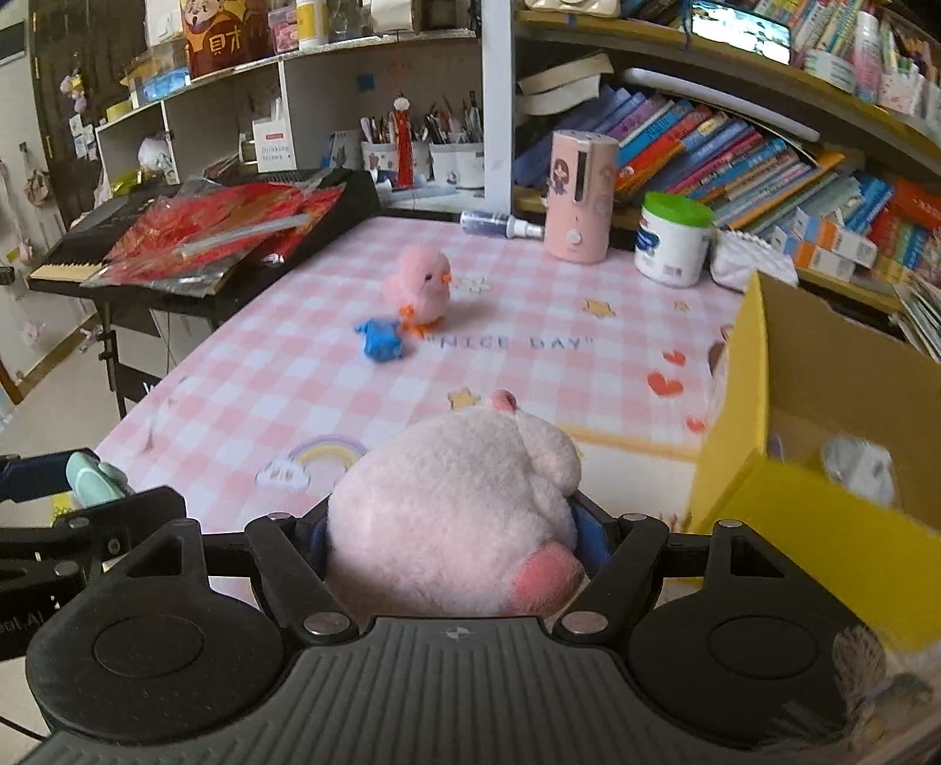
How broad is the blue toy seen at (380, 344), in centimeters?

roughly 3.5 cm

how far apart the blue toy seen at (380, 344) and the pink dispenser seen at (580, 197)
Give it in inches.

About 12.0 in, straight-line.

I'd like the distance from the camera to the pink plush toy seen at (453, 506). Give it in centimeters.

It's about 10.0 cm away.

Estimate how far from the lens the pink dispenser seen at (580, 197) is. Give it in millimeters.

I'd say 477 mm.

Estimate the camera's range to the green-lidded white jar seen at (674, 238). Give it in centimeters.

Roughly 45.7 cm from the viewpoint.

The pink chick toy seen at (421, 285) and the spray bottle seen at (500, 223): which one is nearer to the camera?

Looks like the pink chick toy.

